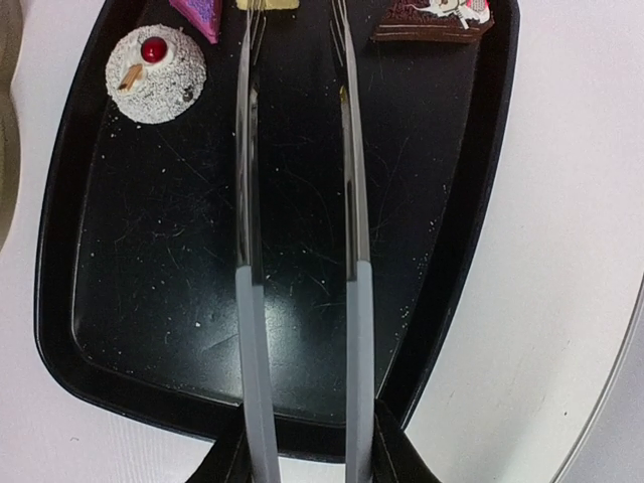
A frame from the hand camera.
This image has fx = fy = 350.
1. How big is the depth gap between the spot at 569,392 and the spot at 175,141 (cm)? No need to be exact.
6 cm
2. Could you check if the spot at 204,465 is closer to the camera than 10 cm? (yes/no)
yes
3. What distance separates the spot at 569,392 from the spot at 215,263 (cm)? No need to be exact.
32 cm
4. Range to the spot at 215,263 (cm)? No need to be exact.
19 cm
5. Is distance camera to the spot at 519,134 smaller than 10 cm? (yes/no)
no
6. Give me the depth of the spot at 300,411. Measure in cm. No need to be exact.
21 cm
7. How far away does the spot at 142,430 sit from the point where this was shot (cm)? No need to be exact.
20 cm
